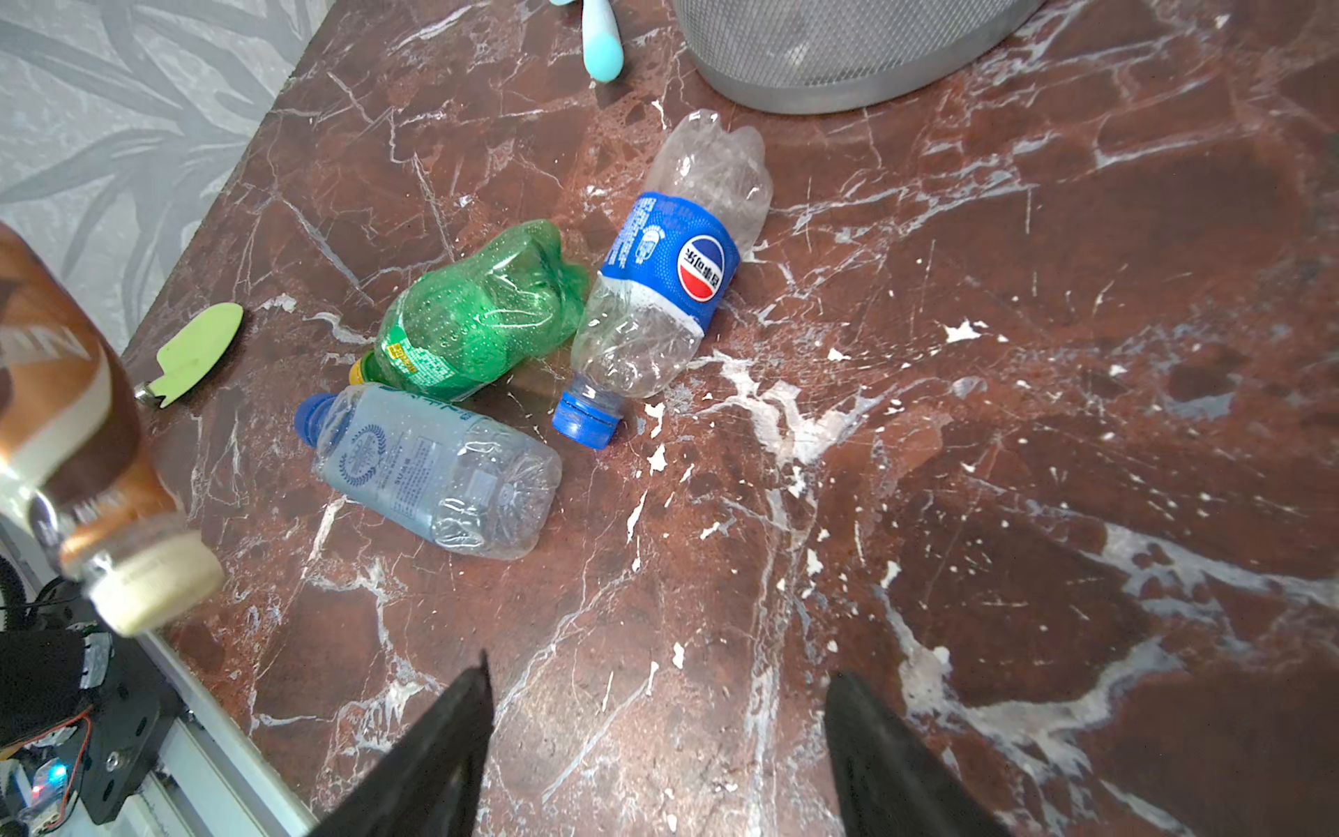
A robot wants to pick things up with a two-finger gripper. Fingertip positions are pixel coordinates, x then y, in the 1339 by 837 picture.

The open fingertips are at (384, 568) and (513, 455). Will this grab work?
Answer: No

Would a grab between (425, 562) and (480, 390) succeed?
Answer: Yes

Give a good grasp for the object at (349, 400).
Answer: [[404, 543], [465, 393]]

